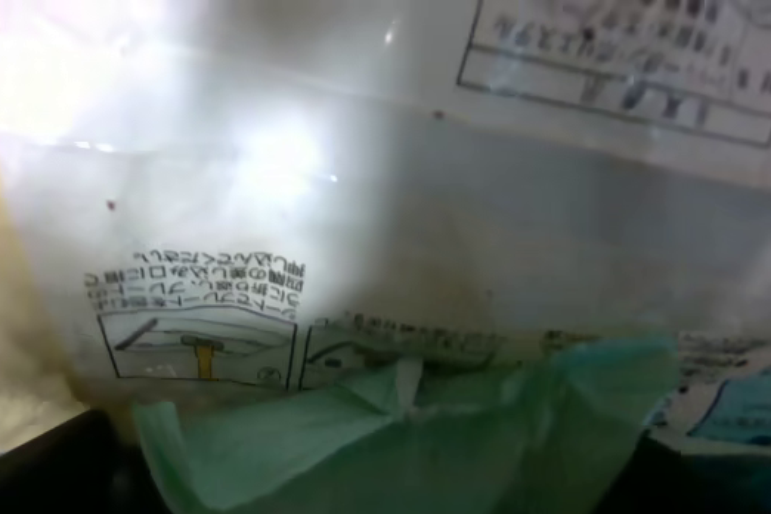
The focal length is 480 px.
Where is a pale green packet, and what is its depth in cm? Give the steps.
Pixel: (489, 449)
Edges: (153, 476), (640, 430)
Span in the image = √((640 − 153)² + (476 − 430)²) = 489 px
Physical span ≈ 7.7 cm
Distance from the camera = focal length × physical span / span in the image = 480 × 7.7 / 489 = 7.6 cm
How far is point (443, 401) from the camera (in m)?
0.084
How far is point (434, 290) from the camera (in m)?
0.078
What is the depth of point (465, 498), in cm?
7.7
